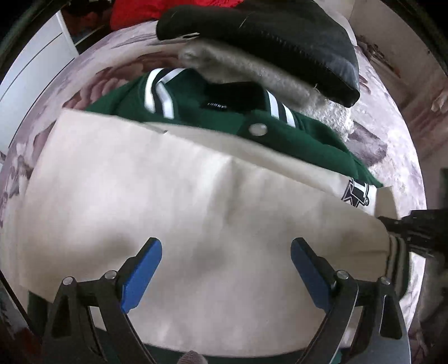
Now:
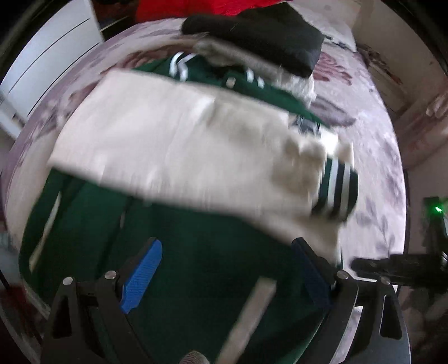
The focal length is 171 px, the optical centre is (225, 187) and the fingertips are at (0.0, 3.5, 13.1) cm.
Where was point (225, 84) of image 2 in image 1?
[247, 132]
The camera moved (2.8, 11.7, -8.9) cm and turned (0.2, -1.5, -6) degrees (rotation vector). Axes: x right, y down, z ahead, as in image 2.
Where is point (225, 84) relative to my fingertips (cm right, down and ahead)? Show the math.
Match in image 1: (247, 132)
Lens distortion: too large to triangulate
Depth ≈ 26.4 cm
Right of the camera ≈ -0.1 cm
Down from the camera ≈ -18.2 cm
Offset = (right, down, depth) - fingertips = (-0.1, -18.2, 26.4) - (0.0, 3.5, 13.1) = (-0.1, -21.7, 13.3) cm
If I closed now, would that point be between the fingertips? no
